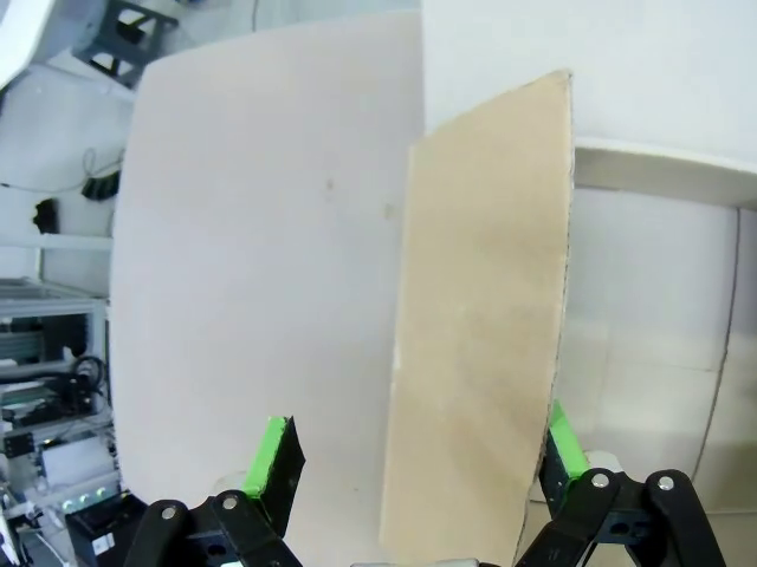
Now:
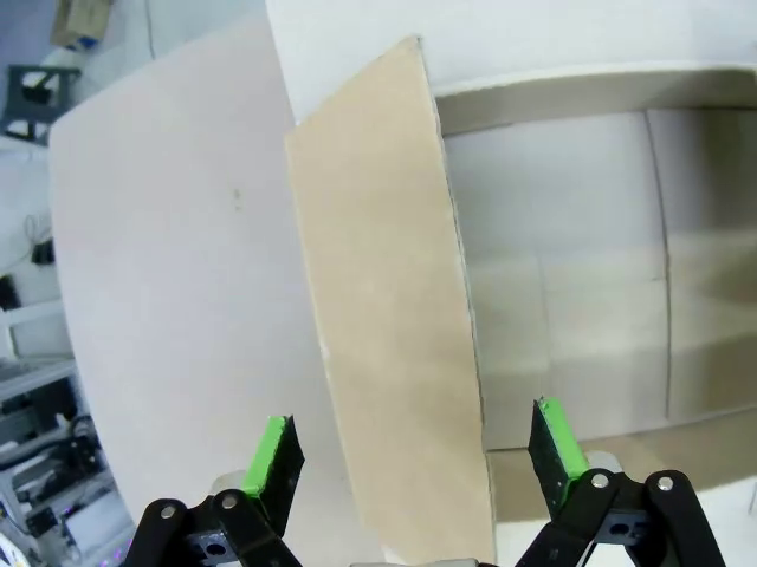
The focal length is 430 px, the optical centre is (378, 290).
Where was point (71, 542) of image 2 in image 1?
[42, 473]
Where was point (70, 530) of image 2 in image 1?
[44, 462]
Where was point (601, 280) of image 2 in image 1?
[661, 360]
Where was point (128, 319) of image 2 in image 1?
[179, 277]
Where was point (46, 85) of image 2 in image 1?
[141, 26]
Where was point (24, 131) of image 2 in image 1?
[108, 65]
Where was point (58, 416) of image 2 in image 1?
[65, 349]
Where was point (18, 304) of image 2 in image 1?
[56, 230]
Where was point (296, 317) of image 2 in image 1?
[357, 321]
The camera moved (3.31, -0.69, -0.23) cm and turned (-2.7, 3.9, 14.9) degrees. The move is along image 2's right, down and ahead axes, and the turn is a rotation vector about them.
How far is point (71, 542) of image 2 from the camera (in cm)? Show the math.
In image 1: (42, 473)
Lens distortion: too large to triangulate
Depth by eye ≈ 138.4 cm
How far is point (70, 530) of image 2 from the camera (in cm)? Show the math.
In image 1: (44, 462)
Lens distortion: too large to triangulate
Depth by eye ≈ 137.8 cm
